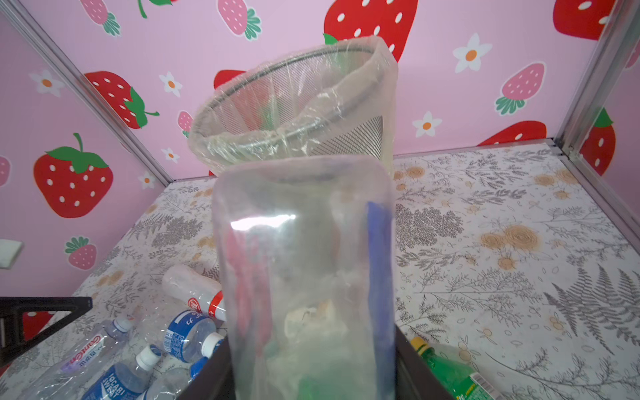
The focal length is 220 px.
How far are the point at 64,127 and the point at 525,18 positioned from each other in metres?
1.101

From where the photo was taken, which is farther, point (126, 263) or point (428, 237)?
point (126, 263)

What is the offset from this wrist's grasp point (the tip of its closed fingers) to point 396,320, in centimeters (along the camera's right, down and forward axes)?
(11.9, 12.3, 23.6)

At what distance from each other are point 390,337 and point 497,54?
56.3 cm

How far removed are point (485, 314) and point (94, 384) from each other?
0.572 meters

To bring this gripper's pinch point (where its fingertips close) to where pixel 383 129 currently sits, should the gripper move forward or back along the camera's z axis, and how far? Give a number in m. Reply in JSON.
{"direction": "forward", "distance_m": 0.152}

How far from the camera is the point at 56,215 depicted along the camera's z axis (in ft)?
1.981

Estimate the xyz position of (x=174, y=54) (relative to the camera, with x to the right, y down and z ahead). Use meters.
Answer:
(-0.356, -0.330, 0.564)

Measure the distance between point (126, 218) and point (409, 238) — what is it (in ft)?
2.897

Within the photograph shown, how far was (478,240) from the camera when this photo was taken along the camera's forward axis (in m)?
0.376

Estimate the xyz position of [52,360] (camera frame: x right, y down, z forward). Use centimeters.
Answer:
(-54.1, 31.9, 46.0)

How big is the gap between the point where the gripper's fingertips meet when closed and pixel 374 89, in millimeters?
201

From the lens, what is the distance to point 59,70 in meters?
0.617

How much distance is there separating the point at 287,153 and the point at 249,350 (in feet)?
0.500

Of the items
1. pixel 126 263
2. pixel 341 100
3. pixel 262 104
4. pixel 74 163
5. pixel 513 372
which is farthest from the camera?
pixel 74 163

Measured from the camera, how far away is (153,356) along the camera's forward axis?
36.5 centimetres

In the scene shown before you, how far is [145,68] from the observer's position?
0.603 m

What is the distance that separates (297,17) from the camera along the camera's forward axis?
0.458 m

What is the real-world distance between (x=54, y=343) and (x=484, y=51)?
1.053 meters

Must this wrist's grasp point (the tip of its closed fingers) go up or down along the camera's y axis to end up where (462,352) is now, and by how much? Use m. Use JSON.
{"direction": "down", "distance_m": 0.138}

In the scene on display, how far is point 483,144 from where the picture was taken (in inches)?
21.43

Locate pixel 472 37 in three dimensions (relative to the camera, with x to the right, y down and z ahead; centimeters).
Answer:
(29.3, -27.6, 41.9)

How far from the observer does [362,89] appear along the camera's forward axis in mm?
211

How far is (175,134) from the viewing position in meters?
0.736

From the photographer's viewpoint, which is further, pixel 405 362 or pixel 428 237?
pixel 428 237

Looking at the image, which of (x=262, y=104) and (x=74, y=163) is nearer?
(x=262, y=104)

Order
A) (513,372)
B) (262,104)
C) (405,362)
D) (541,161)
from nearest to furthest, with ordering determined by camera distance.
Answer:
(405,362), (513,372), (262,104), (541,161)
